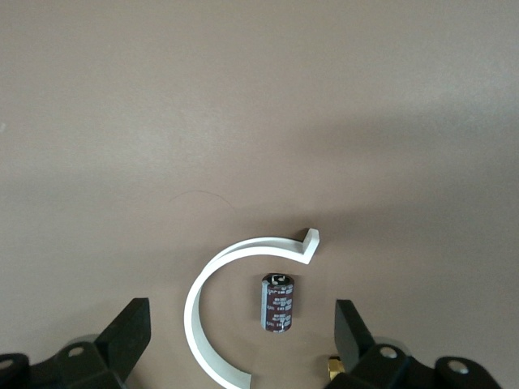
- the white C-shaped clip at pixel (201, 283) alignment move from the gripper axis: left 2 inches, down 1 inch
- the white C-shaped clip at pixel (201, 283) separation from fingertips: 5 inches
